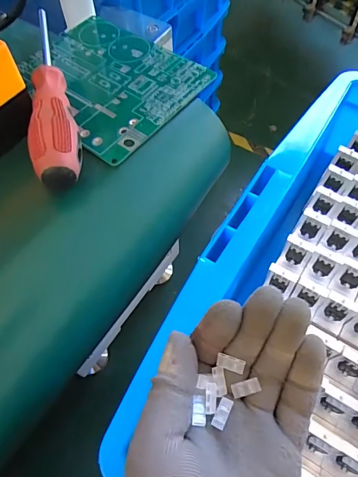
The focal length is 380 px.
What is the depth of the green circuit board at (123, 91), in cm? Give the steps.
Edge pixels: (84, 148), (186, 58)
Actual size across the view: about 11.1 cm
Size in the image = sqrt((186 - 84)^2 + (148 - 58)^2) = 136 px
Depth = focal length * actual size / size in the image = 380 * 11.1 / 136 = 31.0 cm
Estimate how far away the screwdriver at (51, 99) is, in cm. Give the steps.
Edge pixels: (43, 9), (53, 189)
Actual size across the view: about 13.1 cm
Size in the image = sqrt((53 - 43)^2 + (189 - 9)^2) = 180 px
Depth = focal length * actual size / size in the image = 380 * 13.1 / 180 = 27.7 cm
